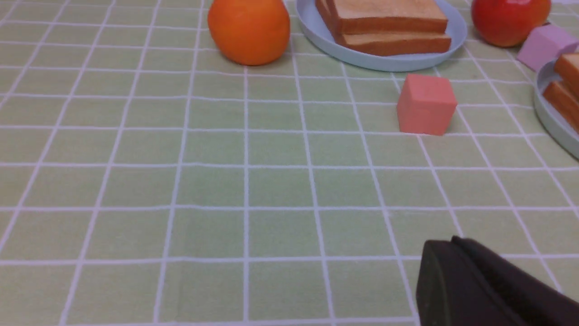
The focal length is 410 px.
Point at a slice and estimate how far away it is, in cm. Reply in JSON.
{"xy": [364, 16], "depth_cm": 40.2}
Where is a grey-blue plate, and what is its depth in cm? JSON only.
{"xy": [562, 131], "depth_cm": 33.8}
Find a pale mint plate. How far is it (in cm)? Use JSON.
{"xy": [409, 62], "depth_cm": 39.5}
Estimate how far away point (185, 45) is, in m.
0.406
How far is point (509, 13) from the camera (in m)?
0.414
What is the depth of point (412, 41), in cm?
41.4
